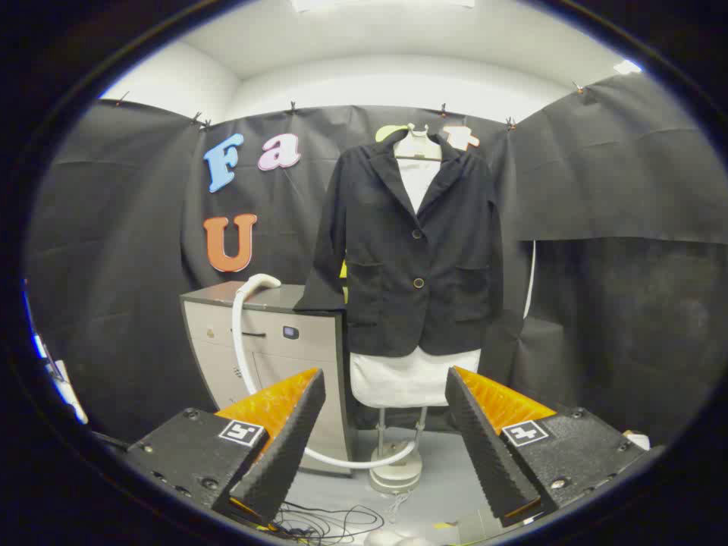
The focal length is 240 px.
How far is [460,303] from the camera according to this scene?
1.715 feet

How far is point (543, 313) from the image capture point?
88.9 centimetres

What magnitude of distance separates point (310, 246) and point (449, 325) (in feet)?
2.24

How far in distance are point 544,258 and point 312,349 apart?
3.496ft

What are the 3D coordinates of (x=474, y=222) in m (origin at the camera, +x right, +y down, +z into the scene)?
(0.261, -0.140, 0.531)

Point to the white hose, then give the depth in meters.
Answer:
(237, 334), 0.567 meters

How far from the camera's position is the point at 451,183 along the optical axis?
0.52 m

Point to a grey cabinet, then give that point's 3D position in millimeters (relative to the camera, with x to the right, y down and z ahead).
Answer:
(277, 356), at (-237, 253, 589)

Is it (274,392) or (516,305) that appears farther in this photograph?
(516,305)

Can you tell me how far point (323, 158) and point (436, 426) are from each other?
157.8 cm

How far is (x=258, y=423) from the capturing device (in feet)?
0.26

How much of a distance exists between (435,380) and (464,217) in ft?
1.52

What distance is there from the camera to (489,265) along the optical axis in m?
0.53

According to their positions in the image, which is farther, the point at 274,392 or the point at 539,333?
the point at 539,333

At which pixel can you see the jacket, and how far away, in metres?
[412, 251], 0.534 metres

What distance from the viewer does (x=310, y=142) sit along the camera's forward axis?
0.93m

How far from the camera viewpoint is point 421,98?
0.93 meters

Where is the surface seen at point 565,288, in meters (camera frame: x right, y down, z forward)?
(0.828, 0.072, 0.756)

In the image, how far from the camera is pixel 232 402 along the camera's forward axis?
63.2 cm

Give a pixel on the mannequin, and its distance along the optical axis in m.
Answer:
(415, 377), 0.529 m

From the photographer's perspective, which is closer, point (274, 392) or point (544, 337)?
point (274, 392)
